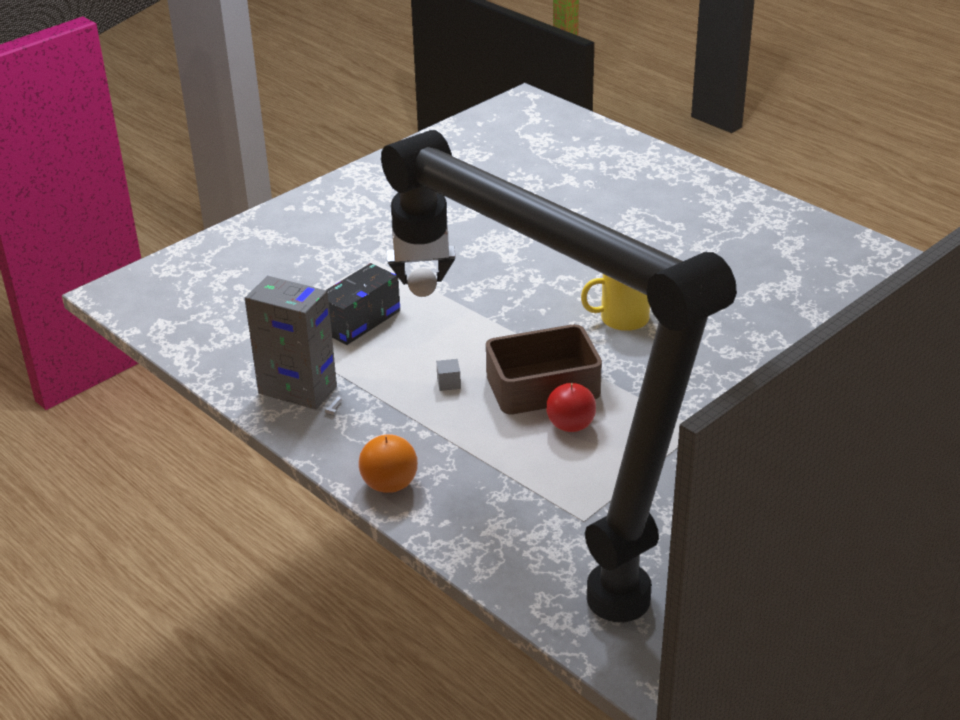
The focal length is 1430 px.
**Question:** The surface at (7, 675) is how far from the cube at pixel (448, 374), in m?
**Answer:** 1.35 metres

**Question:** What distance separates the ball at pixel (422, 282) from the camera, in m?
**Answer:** 1.90 metres

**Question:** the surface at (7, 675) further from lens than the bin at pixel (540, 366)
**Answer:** yep

